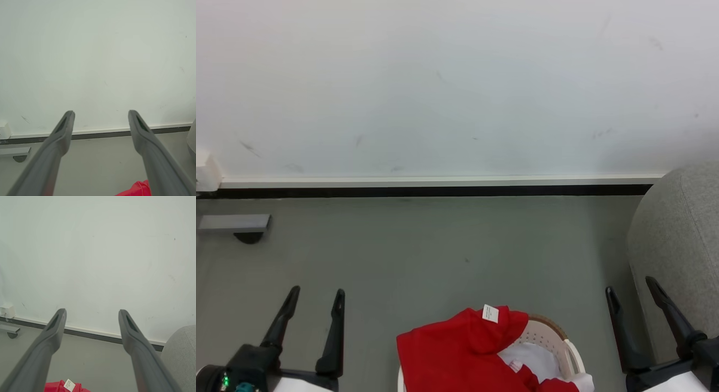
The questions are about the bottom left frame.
The surface at x=33, y=266 has a depth from the camera of 79.1 cm.
The segment joining the surface at x=180, y=354 and the surface at x=169, y=314 has a length of 34.7 cm.
distance from the surface at x=33, y=224 to the surface at x=169, y=349 is roughly 83.7 cm
